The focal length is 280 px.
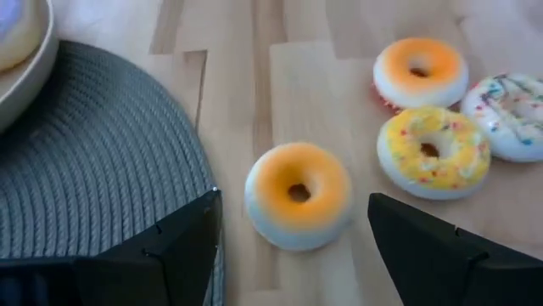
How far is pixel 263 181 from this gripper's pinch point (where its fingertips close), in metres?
0.02

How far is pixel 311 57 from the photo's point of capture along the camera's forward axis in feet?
0.60

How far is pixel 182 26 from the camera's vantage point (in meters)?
0.21

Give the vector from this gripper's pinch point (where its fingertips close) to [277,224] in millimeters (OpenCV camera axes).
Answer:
(-9, 9, 2)

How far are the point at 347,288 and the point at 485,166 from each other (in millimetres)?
80

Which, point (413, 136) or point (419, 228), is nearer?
point (419, 228)

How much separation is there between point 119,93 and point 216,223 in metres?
0.13

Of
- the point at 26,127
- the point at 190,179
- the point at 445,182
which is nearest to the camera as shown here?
the point at 445,182

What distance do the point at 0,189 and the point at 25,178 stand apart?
0.042 ft

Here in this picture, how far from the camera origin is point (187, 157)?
0.15 m

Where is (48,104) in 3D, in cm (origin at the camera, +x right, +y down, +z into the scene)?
(-14.5, -3.2, 17.5)

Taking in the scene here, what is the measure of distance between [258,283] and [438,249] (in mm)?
74

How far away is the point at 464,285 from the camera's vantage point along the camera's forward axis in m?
0.06

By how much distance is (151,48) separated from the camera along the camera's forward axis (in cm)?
19.8

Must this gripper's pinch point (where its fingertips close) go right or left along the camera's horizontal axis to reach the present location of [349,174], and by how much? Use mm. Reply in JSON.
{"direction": "right", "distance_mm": 28}

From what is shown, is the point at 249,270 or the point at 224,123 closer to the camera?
the point at 249,270

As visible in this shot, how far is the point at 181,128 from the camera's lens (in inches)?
6.22

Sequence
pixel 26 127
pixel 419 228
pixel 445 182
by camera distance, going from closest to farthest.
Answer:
pixel 419 228
pixel 445 182
pixel 26 127

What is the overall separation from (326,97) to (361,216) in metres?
0.07

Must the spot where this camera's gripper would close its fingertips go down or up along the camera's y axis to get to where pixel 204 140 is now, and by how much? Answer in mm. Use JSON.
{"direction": "up", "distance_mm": 27}

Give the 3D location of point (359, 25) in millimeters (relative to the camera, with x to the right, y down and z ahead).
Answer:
(61, -93, 196)

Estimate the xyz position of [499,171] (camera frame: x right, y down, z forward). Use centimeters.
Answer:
(11.2, 0.8, 13.5)

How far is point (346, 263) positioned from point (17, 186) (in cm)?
17.5

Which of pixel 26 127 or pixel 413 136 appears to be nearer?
pixel 413 136

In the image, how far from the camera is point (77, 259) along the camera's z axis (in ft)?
0.12

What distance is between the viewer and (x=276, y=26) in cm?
20.1

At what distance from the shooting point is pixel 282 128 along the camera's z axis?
0.512 feet
